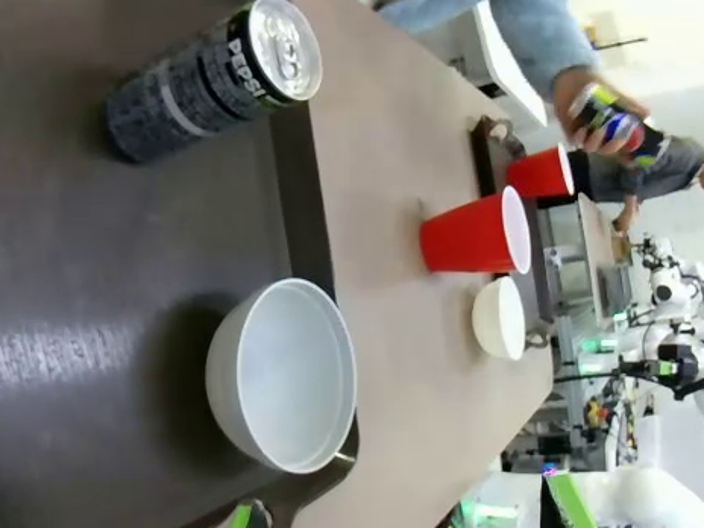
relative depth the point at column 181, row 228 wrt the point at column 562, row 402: -2.056 m
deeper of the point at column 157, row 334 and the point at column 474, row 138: the point at column 474, row 138
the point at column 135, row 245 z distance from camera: 0.284 m
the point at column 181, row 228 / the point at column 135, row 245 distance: 0.035 m
